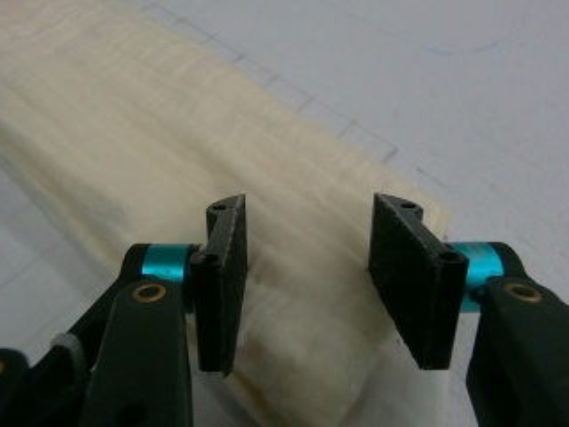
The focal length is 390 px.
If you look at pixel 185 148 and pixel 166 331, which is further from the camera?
pixel 185 148

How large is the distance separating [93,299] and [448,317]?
0.307 feet

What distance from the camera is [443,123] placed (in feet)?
0.509

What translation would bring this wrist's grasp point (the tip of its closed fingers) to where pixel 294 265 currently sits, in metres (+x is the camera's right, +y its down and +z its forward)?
(-0.002, 0.007, -0.014)

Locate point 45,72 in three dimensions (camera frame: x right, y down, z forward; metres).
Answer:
(-0.093, -0.055, 0.145)

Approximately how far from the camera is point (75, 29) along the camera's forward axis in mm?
167

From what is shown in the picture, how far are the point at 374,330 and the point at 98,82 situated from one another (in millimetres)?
130

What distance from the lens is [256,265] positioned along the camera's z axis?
0.100 metres

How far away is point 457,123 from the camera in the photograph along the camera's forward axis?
0.156 meters

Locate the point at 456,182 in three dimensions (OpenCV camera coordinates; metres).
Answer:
(0.061, -0.011, 0.140)

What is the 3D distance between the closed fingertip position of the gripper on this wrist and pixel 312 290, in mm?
21

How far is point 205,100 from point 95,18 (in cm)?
8.2

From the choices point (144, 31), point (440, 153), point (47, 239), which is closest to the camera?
point (47, 239)

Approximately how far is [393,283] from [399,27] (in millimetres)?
148

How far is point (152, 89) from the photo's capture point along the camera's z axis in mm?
142

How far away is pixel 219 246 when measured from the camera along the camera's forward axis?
0.073 meters

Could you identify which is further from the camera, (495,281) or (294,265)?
(294,265)

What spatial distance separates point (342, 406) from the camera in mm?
87

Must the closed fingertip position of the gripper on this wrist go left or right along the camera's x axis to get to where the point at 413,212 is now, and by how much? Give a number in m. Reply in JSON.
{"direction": "right", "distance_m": 0.024}

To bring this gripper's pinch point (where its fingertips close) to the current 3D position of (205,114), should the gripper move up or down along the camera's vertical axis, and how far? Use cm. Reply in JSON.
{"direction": "up", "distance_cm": 4.0}

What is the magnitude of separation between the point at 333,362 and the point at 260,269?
2.8 centimetres

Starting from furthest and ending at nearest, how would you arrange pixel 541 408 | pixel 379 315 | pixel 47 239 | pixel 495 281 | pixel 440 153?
pixel 440 153 > pixel 47 239 > pixel 379 315 > pixel 495 281 > pixel 541 408

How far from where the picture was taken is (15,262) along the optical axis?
4.49 inches

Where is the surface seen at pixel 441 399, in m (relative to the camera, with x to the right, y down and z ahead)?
(0.041, 0.049, 0.103)

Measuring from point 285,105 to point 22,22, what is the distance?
12.5 centimetres

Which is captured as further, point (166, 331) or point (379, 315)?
point (379, 315)

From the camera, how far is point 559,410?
0.045 meters
